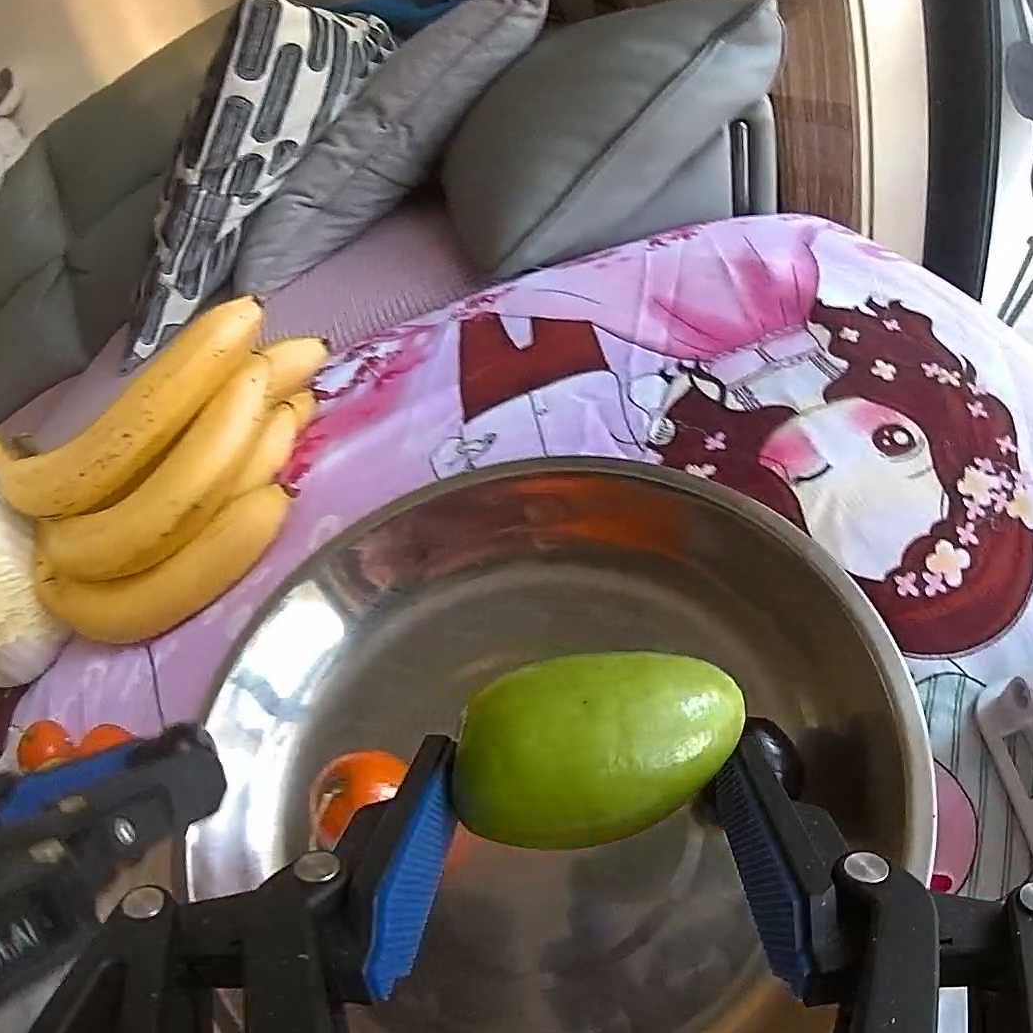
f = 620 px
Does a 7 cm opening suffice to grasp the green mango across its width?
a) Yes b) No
a
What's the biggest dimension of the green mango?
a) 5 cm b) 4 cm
a
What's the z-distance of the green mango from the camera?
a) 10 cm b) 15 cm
a
